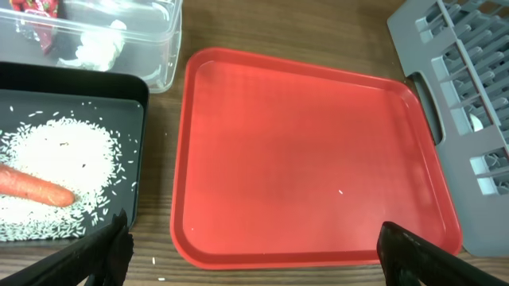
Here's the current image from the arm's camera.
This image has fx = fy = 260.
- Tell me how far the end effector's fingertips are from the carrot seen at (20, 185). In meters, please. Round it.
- approx. 0.27 m
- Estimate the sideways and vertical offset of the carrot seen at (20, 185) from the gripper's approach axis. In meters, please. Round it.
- left 0.22 m, down 0.07 m
